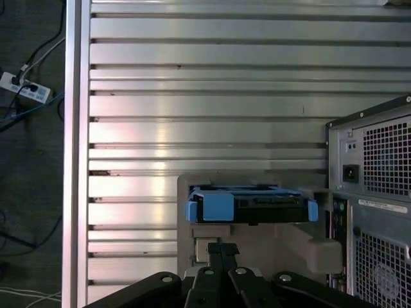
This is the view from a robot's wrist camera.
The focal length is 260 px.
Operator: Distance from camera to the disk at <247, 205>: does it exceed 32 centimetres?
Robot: No
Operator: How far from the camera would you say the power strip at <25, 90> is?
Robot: The depth is 119 centimetres.
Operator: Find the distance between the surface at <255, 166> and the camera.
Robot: 38 centimetres or so.
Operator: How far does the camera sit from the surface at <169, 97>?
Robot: About 38 centimetres.
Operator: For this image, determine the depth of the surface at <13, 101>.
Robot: 118 centimetres from the camera.
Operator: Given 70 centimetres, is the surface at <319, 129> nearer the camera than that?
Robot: Yes
